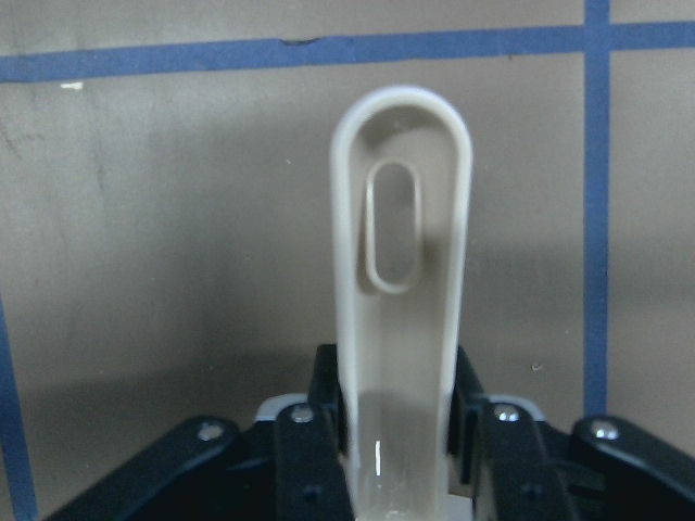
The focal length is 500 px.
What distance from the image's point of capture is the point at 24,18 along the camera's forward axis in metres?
0.184

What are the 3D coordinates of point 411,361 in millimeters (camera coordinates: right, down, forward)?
(17, 30, 147)

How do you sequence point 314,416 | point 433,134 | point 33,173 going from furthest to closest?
point 33,173, point 433,134, point 314,416

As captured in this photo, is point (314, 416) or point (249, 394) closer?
point (314, 416)

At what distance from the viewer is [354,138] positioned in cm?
12.0

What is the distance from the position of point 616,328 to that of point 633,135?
76 millimetres

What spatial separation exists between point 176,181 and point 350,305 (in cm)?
9.8

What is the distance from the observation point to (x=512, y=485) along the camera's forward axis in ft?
0.272

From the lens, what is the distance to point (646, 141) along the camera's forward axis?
0.195m

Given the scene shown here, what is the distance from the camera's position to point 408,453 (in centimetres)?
15.2

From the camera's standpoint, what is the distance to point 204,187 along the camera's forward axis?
19.1 centimetres

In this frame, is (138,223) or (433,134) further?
(138,223)

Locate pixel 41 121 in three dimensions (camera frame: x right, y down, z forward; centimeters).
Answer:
(-11.6, -5.2, 18.7)

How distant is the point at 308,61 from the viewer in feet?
0.617

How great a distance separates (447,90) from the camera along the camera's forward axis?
191 millimetres

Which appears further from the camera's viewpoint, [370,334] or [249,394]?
[249,394]

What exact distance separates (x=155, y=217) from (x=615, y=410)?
0.199 metres

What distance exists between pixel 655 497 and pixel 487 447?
3.2cm

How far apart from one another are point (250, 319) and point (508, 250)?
105 mm

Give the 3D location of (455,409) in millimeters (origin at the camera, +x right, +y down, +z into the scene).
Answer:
(27, 40, 133)

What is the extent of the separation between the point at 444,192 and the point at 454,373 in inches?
1.95

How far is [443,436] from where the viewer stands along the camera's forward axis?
140mm

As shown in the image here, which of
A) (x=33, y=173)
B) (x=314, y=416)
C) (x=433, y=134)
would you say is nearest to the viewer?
(x=314, y=416)
